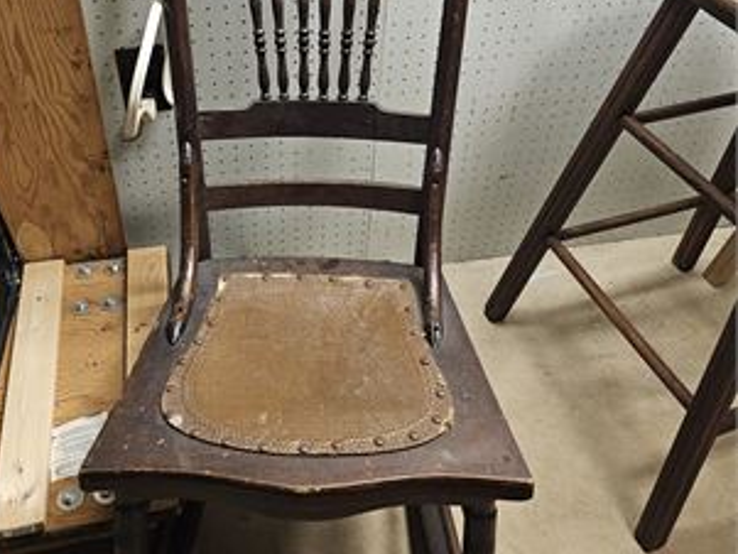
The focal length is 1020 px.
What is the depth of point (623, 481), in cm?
152.4
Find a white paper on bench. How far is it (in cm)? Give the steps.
Location: (74, 444)
Endpoints: (52, 479), (101, 410)
Size in the image = sqrt((101 - 52)^2 + (479 - 410)^2) = 85 px
Real size ≈ 11.0 cm
Depth = focal length * real size / size in the image = 1020 * 11.0 / 85 = 132.0 cm
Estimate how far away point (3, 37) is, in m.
1.385
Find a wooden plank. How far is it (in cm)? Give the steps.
Location: (28, 405)
Endpoints: (13, 533), (45, 263)
Size in the image = sqrt((45 - 13)^2 + (533 - 263)^2) = 272 px
Real size ≈ 36.3 cm
Depth = focal length * real size / size in the image = 1020 * 36.3 / 272 = 136.1 cm
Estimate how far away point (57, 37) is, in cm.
140.1
